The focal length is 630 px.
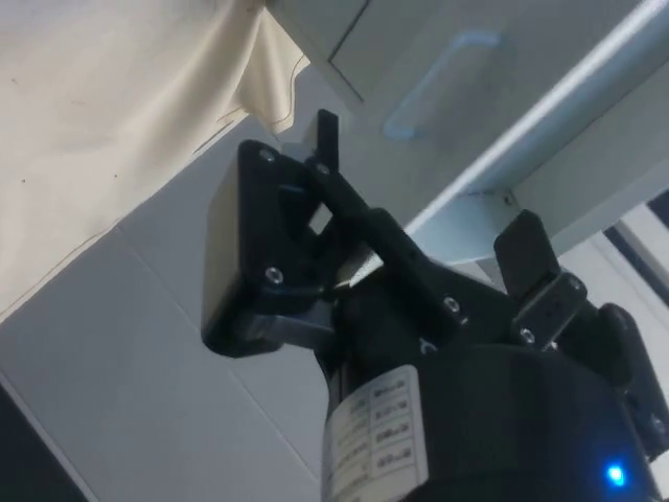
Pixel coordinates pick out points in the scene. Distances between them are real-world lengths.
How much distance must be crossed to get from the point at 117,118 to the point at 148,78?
53mm

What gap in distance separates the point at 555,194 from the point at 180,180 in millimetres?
1089

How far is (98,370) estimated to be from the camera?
4.649 ft

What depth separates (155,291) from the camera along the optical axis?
1418 mm

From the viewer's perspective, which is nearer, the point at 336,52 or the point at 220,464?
the point at 336,52

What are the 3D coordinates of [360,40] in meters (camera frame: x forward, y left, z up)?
(0.523, -0.019, 0.182)

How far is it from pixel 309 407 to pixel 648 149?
1.068m

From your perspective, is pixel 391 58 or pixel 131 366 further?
pixel 131 366

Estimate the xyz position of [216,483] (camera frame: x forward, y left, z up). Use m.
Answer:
(1.386, 0.260, -0.479)

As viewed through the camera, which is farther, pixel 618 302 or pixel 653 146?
pixel 618 302

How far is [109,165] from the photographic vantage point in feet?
2.149

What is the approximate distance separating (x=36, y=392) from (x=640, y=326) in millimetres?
1329

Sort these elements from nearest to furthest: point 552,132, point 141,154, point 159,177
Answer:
point 552,132, point 141,154, point 159,177

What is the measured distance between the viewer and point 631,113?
420 millimetres

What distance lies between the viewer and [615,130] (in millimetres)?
430

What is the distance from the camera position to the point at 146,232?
142.6 cm

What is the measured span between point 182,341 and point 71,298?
0.269 metres

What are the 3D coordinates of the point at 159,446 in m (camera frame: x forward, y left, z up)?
(1.399, 0.388, -0.401)

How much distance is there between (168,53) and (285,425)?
994mm

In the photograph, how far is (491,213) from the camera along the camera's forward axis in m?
0.516

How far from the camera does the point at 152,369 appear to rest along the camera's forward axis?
1.409 m

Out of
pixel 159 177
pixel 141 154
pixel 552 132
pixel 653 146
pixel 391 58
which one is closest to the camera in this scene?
pixel 653 146

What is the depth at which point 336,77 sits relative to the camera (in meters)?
0.553
